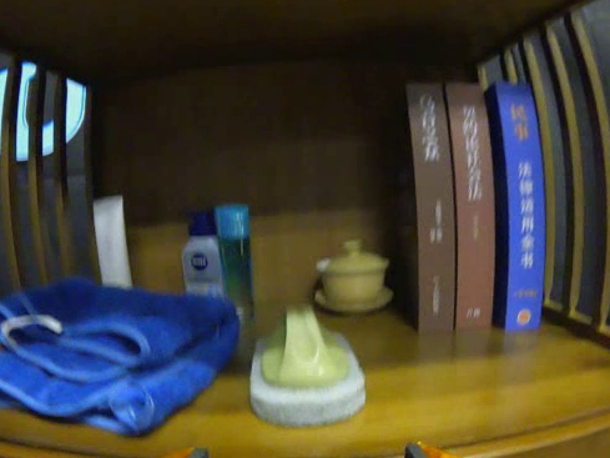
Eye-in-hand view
The camera is separated from the countertop near <497, 382> by 24 centimetres.
Between the white tube near <110, 241> and the folded blue towel near <104, 351>, the one that comes first in depth is the folded blue towel.
From where the picture was taken, the scrubbing sponge near <307, 376> is about 22 centimetres away.
